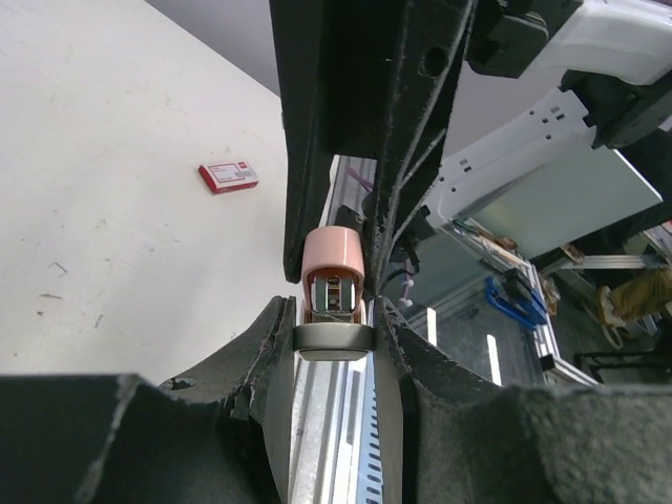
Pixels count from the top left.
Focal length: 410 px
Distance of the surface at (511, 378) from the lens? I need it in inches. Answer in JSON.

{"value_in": 27.8}

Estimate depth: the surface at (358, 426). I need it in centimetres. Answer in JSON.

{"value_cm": 45.1}

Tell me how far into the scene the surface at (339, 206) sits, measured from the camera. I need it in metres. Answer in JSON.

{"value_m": 0.639}

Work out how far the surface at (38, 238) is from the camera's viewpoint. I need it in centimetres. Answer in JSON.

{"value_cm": 34.9}

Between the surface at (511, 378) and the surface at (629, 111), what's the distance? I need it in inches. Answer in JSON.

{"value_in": 18.7}

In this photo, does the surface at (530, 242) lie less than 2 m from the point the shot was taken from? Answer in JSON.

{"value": true}

